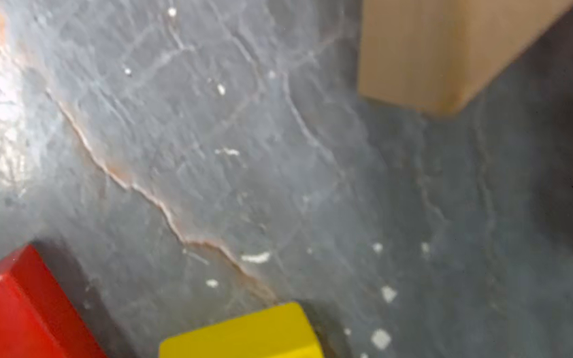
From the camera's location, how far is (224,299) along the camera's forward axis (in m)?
0.097

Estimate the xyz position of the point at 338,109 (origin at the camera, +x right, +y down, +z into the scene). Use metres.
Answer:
(0.009, -0.013, 0.092)

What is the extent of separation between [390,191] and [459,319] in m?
0.029

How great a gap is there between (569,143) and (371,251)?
40 mm

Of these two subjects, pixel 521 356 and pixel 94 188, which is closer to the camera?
pixel 94 188

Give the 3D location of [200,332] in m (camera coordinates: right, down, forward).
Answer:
(-0.018, 0.029, 0.096)

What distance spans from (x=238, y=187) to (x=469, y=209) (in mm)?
44

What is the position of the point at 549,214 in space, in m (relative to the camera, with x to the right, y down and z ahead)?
(0.047, 0.006, 0.107)

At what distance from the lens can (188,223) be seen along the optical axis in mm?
91

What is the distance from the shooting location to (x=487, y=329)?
11.1 centimetres

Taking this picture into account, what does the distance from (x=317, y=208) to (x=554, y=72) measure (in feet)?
0.155

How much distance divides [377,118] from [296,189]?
0.064 feet

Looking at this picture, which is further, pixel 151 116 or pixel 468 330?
pixel 468 330

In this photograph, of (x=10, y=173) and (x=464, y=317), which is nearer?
(x=10, y=173)

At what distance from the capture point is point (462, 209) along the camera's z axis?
10.3cm

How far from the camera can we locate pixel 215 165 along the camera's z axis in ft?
0.294

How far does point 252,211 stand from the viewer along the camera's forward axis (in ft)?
0.307

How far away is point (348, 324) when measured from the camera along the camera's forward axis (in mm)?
104

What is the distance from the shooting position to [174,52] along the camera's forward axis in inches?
3.25

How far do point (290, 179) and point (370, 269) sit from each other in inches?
0.94

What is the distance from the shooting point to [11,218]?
83 mm
